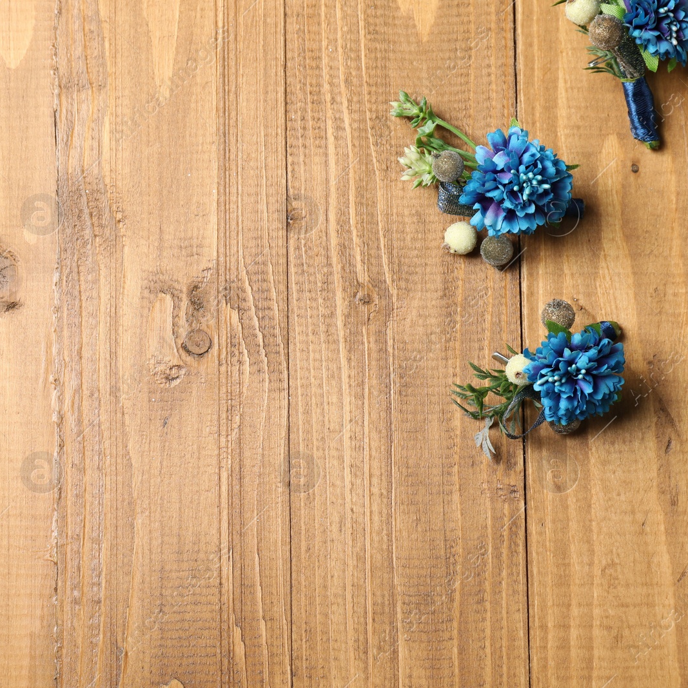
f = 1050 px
Q: Please tell me how long the navy satin ribbon at (x=640, y=110) is. Report lengths in mm. Format: JSON
A: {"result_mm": 31}
Q: Can you estimate how wide the navy satin ribbon at (x=640, y=110) actually is, in mm? Format: JSON
A: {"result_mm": 12}
Q: How wide does the hand have to open to take the blue flower at (x=516, y=185), in mm? Format: JSON
A: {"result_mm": 49}
Q: What's the spatial distance between the navy satin ribbon at (x=640, y=110) and the blue flower at (x=516, y=185), in mm? Format: JSON
A: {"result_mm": 82}
